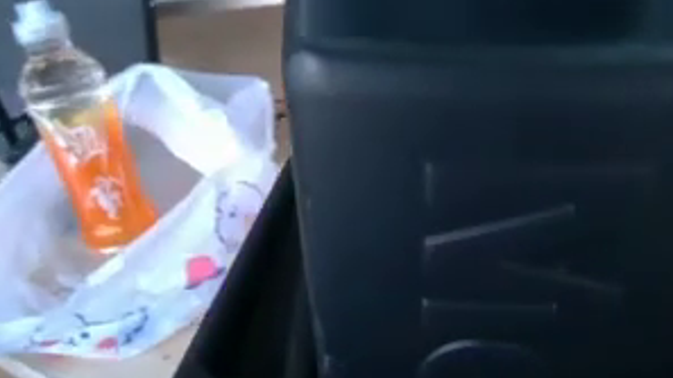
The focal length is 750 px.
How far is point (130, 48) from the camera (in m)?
0.77
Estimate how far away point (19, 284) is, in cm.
63.2
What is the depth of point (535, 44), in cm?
5.0
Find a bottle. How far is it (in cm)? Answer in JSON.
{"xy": [73, 109], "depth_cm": 60.4}
